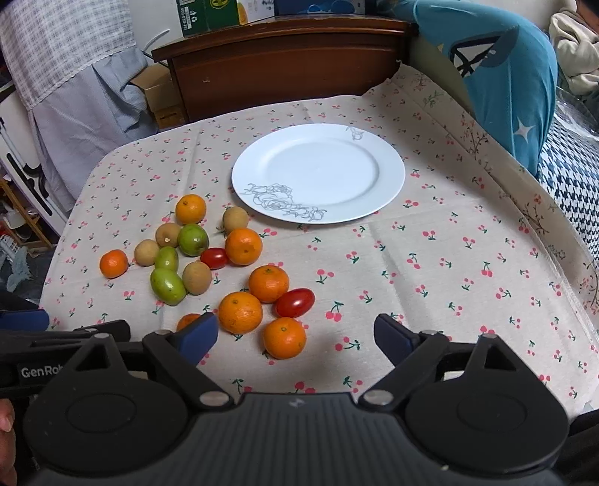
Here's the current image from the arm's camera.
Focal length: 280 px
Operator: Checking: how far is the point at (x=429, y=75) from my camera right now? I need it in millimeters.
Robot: It's roughly 345 mm from the lens.
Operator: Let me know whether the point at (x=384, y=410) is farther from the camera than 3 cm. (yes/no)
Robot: Yes.
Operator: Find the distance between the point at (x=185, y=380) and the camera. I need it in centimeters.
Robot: Looks like 6 cm.
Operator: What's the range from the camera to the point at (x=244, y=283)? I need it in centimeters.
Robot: About 24 cm from the camera.
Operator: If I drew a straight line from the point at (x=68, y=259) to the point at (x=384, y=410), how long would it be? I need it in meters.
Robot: Roughly 0.40 m.
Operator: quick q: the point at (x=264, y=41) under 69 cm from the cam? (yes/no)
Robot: Yes.
